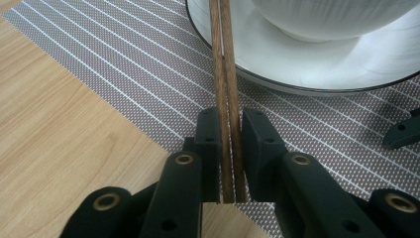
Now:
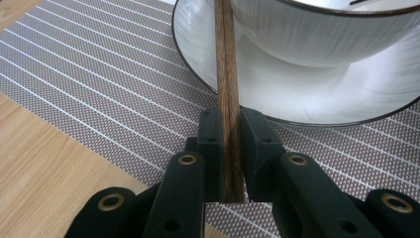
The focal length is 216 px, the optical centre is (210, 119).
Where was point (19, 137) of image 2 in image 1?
[41, 79]
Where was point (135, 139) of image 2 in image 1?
[139, 92]
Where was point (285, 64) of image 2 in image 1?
[290, 40]
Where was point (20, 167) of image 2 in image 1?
[39, 103]
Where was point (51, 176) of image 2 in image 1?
[63, 113]
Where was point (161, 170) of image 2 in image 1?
[158, 120]
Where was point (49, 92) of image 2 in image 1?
[71, 45]
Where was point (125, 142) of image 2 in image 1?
[130, 93]
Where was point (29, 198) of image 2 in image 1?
[43, 129]
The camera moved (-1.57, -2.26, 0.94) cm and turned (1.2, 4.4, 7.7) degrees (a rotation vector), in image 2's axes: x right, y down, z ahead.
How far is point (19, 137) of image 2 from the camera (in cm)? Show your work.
In image 1: (41, 79)
Lens distortion: small
Corrected for the turn = (41, 79) rotated by (-1.2, -4.4, -7.7) degrees = (9, 107)
Parallax in y = 107 - 137 = -30 px
Pixels from centre = 107 - 119 = -12 px
Depth = (focal length · move down - pixels from centre · move ahead) / parallax = (216 · (-2.26) - (-12) · 0.94) / (-30) = (-488.16 - (-11.28)) / (-30) = -476.88 / (-30) = 15.9 cm
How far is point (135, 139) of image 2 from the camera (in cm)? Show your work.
In image 1: (139, 92)
Lens distortion: small
Corrected for the turn = (139, 92) rotated by (-1.2, -4.4, -7.7) degrees = (118, 107)
Parallax in y = 107 - 139 = -32 px
Pixels from centre = 107 - 119 = -12 px
Depth = (focal length · move down - pixels from centre · move ahead) / parallax = (216 · (-2.26) - (-12) · 0.94) / (-32) = (-488.16 - (-11.28)) / (-32) = -476.88 / (-32) = 14.9 cm
